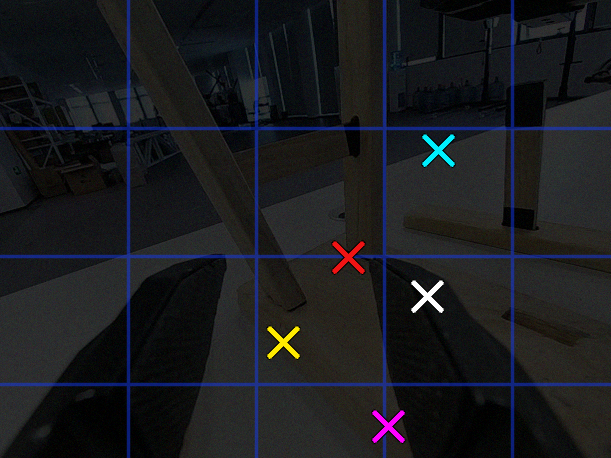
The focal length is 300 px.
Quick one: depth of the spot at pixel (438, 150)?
65.9 centimetres
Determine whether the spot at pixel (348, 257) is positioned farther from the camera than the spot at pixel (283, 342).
yes
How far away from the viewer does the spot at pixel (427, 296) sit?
6.6 centimetres
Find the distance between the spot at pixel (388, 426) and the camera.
13.6 centimetres
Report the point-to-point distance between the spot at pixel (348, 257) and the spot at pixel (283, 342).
10.7 centimetres
